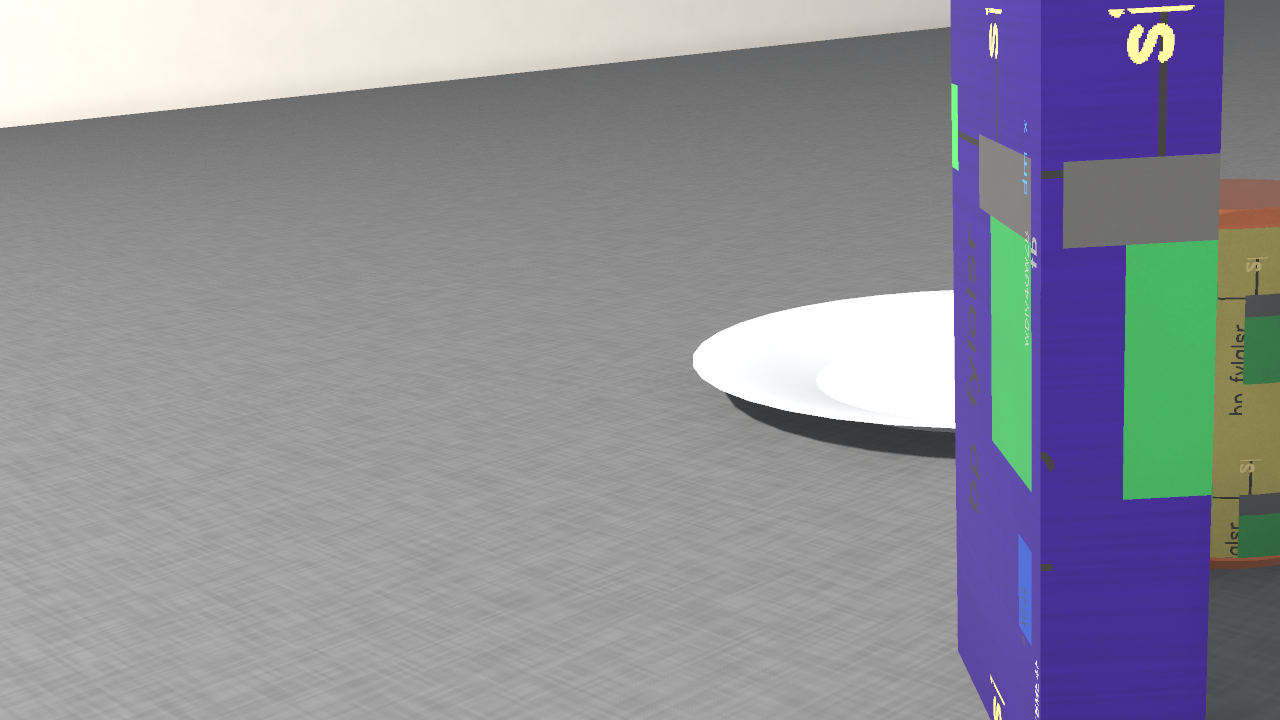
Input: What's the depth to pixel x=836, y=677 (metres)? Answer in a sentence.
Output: Its depth is about 0.436 metres.
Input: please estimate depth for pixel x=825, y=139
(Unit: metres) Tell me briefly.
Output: Maybe 1.747 metres.
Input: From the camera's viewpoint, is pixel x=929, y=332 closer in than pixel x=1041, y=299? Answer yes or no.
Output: No.
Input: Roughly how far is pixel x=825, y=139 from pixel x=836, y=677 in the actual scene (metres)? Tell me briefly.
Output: 1.358 metres
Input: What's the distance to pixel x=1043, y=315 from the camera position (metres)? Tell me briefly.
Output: 0.329 metres from the camera.
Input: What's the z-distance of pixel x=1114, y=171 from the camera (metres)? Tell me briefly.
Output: About 0.322 metres.
